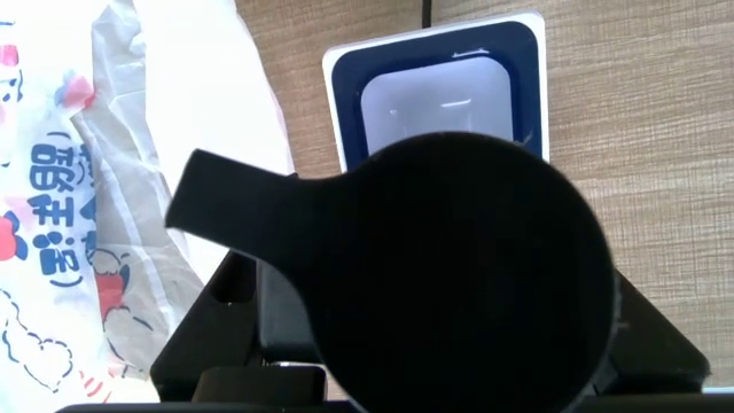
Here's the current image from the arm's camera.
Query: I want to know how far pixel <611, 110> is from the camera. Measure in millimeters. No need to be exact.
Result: About 199 mm.
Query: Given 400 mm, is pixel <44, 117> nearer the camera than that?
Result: Yes.
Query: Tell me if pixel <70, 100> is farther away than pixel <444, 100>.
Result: Yes.
